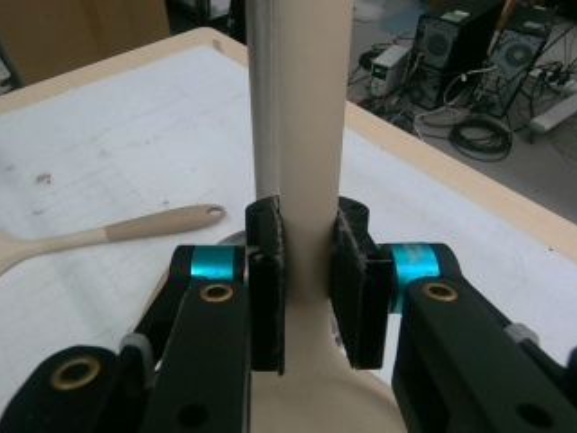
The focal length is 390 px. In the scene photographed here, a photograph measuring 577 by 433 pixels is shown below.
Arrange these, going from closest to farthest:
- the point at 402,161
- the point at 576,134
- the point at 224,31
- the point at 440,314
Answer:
the point at 440,314, the point at 402,161, the point at 576,134, the point at 224,31

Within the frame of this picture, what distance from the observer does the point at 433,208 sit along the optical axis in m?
0.414

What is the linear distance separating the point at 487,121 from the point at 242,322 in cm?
176.5

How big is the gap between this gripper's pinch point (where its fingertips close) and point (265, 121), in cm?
10.5

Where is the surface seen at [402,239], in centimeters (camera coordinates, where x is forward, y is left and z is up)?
(38.5, -11.0, -2.2)

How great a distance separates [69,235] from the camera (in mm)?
367

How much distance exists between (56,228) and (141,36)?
177.5 cm

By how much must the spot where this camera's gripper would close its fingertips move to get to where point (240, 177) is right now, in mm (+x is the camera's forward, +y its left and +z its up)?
(329, 56, 50)

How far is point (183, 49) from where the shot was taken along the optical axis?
68.7 cm

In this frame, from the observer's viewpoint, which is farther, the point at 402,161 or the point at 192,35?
the point at 192,35

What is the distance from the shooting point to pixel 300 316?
0.105 meters

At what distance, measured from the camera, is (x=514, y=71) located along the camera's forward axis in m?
1.497

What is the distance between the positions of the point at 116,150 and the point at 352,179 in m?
0.288

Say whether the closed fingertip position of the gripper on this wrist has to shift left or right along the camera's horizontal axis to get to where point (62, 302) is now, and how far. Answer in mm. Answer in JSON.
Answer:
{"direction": "left", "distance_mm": 200}

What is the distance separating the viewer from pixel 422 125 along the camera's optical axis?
5.303 feet

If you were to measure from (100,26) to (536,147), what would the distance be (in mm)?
1890

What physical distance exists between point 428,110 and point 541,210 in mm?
1354

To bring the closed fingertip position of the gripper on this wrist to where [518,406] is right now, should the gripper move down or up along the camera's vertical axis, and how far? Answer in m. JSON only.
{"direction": "down", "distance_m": 0.016}

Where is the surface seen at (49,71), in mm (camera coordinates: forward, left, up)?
(1696, 1082, 658)

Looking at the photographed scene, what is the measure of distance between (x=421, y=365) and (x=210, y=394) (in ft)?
0.124

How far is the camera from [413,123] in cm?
162.4

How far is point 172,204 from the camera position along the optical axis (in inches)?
16.20

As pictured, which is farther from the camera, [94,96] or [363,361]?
[94,96]

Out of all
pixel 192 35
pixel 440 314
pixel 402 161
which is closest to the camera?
pixel 440 314

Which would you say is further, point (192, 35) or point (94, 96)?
point (192, 35)

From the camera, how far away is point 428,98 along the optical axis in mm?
1649

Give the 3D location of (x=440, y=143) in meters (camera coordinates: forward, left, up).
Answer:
(1.540, -0.582, 0.280)
